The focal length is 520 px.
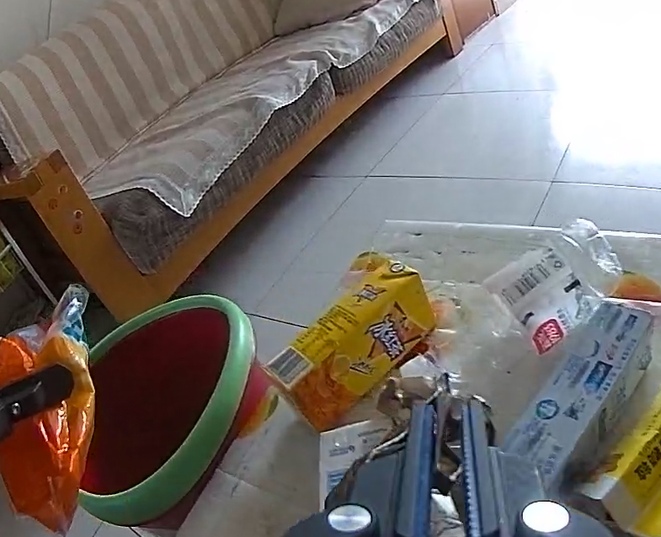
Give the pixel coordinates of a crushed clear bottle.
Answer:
[548, 298]

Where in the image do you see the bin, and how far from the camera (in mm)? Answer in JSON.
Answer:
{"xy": [232, 399], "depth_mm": 387}

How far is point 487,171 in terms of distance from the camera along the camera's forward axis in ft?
4.506

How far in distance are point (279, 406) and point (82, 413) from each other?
19.4 centimetres

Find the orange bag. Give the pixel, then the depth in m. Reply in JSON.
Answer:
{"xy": [51, 424], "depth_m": 0.226}

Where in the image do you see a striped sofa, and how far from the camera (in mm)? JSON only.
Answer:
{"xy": [249, 87], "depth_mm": 1469}

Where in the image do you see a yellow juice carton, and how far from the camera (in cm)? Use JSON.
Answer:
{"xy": [359, 348], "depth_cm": 36.2}

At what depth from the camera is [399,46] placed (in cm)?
181.1

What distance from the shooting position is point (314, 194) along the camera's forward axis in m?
1.625

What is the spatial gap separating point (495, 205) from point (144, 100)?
4.058 ft

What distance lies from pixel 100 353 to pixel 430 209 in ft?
3.235

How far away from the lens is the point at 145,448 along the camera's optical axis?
1.822ft

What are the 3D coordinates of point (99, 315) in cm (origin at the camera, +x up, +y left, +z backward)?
(-14.7, 79.1, -163.1)

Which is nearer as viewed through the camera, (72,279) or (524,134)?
(524,134)

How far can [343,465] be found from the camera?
297 mm

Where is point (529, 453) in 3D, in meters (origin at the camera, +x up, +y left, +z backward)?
(-0.097, -0.100, -0.242)

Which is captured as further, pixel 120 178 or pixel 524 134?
pixel 524 134

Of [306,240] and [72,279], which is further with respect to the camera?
[72,279]

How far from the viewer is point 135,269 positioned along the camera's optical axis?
1.175 metres

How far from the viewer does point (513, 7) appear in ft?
8.653

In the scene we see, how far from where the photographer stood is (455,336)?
38.6cm

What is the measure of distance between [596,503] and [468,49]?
238.5cm
